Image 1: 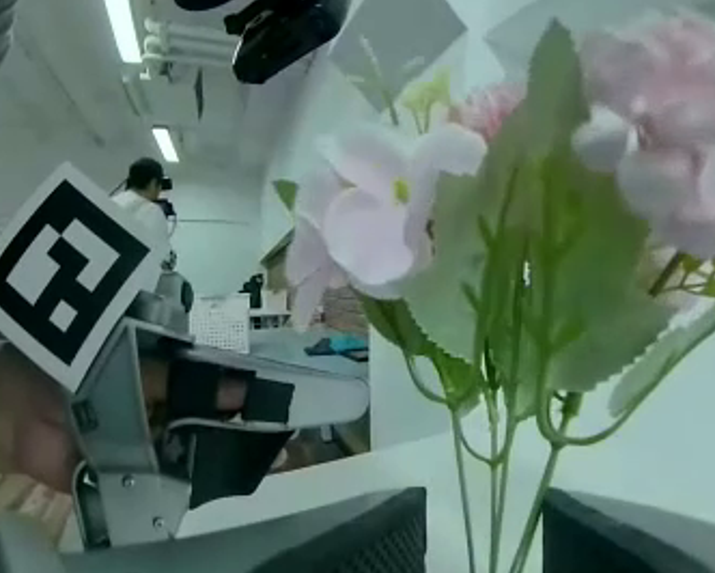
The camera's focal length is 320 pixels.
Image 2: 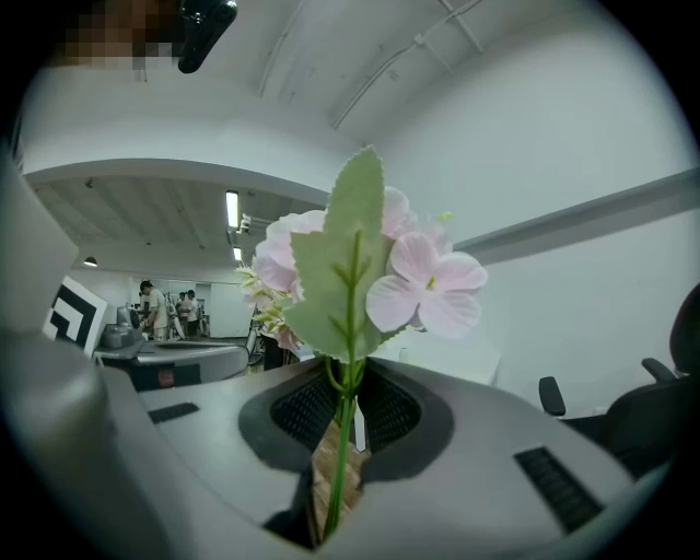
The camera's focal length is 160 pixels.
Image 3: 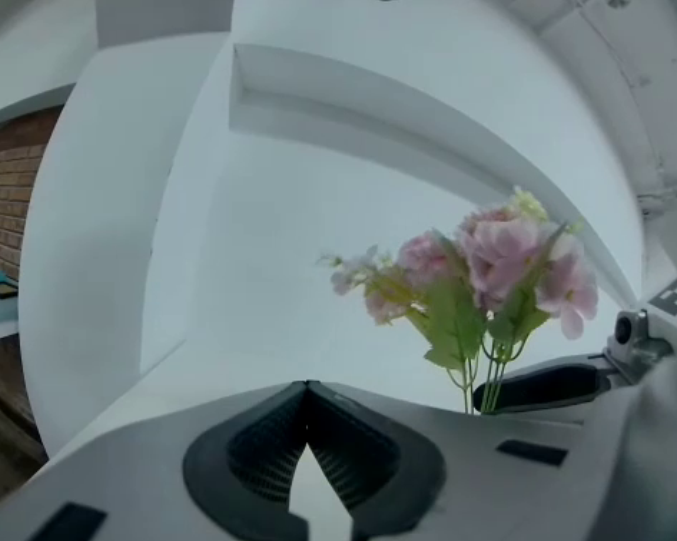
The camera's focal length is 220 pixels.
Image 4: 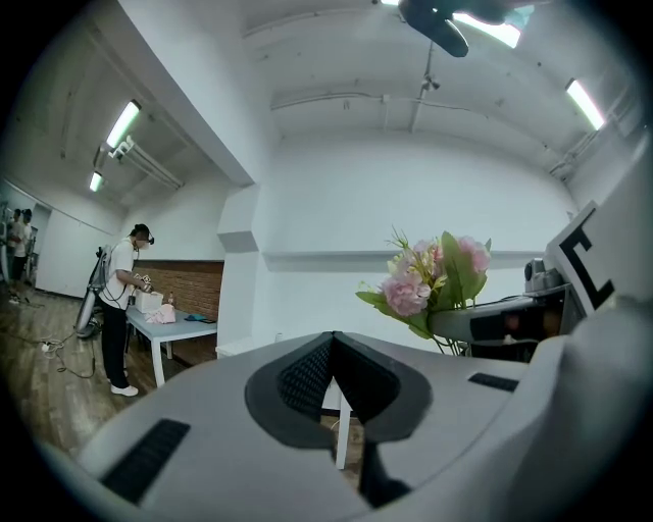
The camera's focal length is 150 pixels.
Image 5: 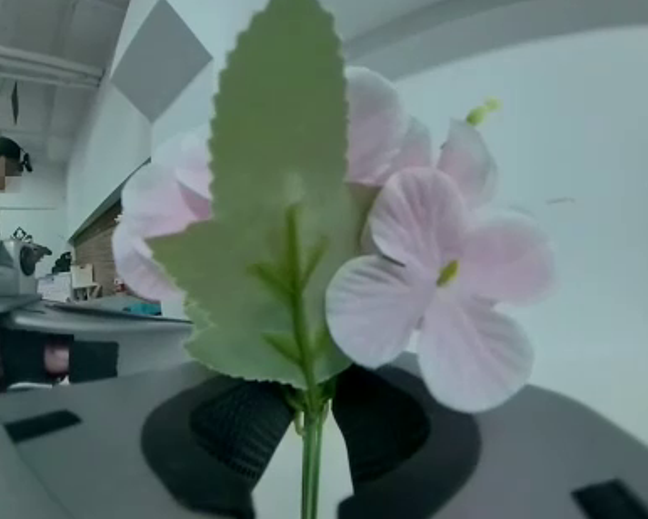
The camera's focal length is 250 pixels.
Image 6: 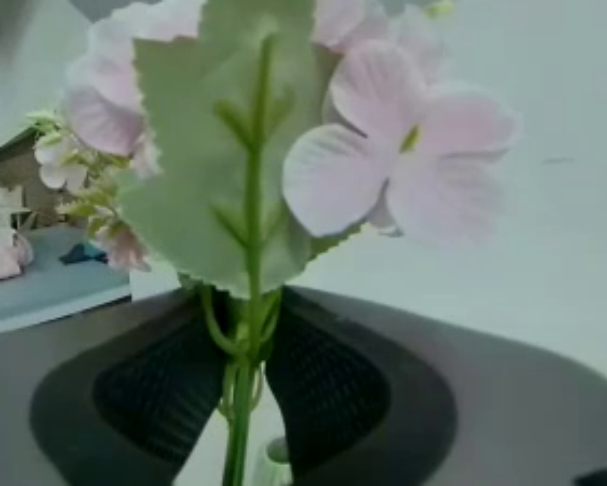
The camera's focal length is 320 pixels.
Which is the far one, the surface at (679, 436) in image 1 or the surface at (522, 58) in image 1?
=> the surface at (522, 58) in image 1
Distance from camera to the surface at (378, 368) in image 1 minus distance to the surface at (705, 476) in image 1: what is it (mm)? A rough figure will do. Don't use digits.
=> five hundred sixty-six millimetres
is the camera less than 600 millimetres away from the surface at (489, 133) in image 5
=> yes
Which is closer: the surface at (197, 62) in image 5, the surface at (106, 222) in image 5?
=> the surface at (197, 62) in image 5
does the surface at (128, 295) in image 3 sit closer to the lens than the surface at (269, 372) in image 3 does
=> yes
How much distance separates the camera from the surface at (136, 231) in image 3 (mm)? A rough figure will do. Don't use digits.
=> two hundred thirty-nine millimetres
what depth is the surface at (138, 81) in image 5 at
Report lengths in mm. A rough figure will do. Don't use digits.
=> four hundred ninety-seven millimetres
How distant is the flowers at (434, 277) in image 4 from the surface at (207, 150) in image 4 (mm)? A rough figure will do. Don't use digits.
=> one thousand four hundred twenty millimetres
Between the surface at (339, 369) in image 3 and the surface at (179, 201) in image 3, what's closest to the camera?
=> the surface at (179, 201) in image 3
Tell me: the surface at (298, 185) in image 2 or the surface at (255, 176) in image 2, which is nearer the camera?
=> the surface at (255, 176) in image 2
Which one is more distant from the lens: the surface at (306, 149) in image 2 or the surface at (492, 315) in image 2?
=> the surface at (306, 149) in image 2
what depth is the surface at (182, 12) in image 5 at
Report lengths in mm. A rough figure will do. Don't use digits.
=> three hundred fifty-three millimetres
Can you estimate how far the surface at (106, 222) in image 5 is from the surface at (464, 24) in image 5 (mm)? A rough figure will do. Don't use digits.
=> two thousand one hundred eighty millimetres
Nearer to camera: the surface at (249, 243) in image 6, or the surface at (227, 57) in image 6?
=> the surface at (227, 57) in image 6
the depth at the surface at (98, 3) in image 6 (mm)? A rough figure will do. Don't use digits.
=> five hundred forty-three millimetres
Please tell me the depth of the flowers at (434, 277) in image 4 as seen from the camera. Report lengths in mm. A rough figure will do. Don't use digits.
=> one hundred forty-eight millimetres
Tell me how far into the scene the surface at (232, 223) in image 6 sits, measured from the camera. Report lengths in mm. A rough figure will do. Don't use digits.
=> eighty millimetres
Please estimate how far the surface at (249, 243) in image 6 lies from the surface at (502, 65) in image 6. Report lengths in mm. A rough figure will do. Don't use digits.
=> four hundred sixty-eight millimetres
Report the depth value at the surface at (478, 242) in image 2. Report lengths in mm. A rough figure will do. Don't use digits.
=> eight hundred forty-two millimetres
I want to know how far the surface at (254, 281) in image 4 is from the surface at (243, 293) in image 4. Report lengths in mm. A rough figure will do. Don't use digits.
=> one hundred thirty-nine millimetres
